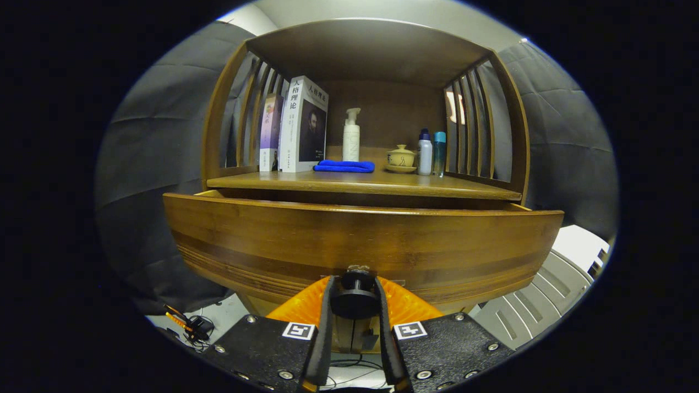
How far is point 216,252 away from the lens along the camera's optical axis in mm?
145

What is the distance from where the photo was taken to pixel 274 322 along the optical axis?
0.059 m

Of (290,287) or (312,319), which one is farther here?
(290,287)

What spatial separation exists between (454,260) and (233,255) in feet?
0.664

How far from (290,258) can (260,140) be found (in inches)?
13.84

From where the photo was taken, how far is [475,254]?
120 mm

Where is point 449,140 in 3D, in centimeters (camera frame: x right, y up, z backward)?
(30.0, 19.8, -45.7)

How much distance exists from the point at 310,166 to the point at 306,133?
0.088 metres

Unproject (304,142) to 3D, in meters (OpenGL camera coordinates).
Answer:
(-0.098, 0.133, -0.365)

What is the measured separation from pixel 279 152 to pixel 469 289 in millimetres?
427

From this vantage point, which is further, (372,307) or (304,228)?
(304,228)

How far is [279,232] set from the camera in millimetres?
131

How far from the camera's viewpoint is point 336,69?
1.305 ft

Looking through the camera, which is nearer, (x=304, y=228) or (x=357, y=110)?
(x=304, y=228)

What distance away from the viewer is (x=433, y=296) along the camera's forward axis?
0.128m

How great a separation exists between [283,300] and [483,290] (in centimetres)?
20.6

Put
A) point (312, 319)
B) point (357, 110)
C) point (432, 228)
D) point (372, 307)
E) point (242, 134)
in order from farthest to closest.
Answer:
point (357, 110)
point (242, 134)
point (432, 228)
point (372, 307)
point (312, 319)

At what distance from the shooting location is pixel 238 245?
13.8 centimetres

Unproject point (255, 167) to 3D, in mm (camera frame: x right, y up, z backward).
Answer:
(-214, 77, -368)

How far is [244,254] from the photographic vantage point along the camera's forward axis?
13.9cm

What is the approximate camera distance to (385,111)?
492 mm

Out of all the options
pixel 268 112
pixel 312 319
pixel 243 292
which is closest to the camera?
pixel 312 319

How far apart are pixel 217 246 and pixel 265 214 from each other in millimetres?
83
